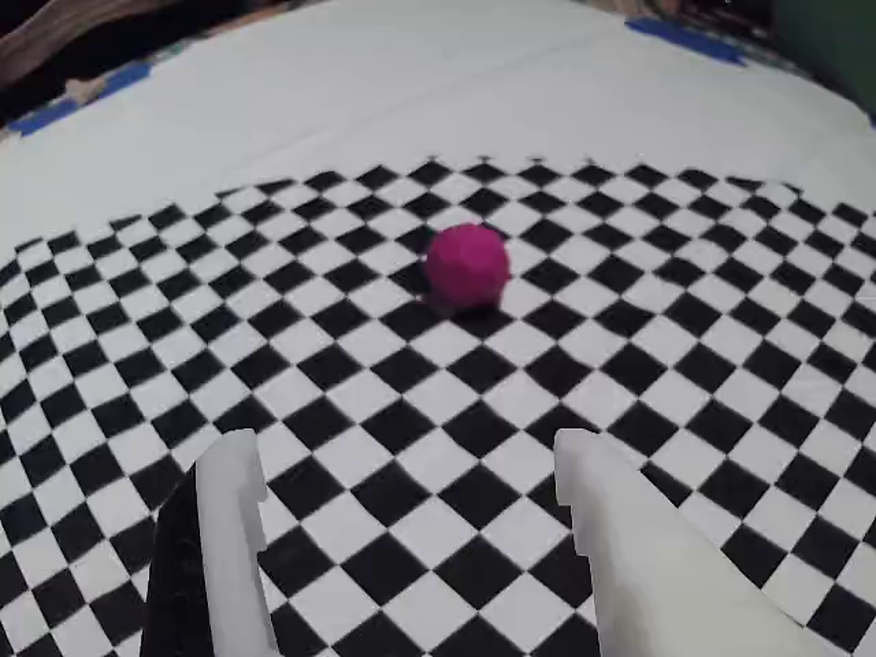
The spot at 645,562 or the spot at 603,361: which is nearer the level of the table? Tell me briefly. The one that's lower is the spot at 603,361.
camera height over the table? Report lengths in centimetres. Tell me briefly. The camera is 19.8 cm above the table.
